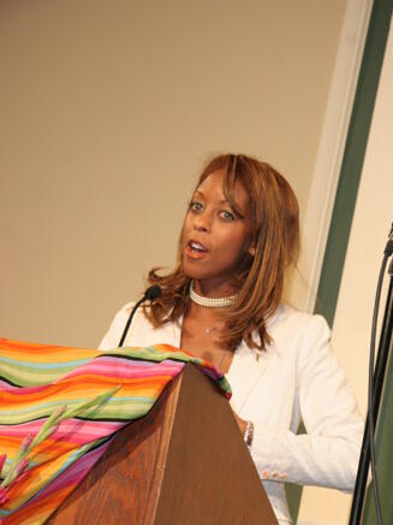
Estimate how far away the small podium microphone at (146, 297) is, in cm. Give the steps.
Edge pixels: (160, 287), (117, 345)
Actual size across the view ≈ 10.8 cm
Size in the image = √((160 - 117)² + (345 - 287)²) = 72 px
Focal length ≈ 2440 px
Distance from the camera = focal length · actual size / size in the image = 2440 · 10.8 / 72 = 366.0 cm
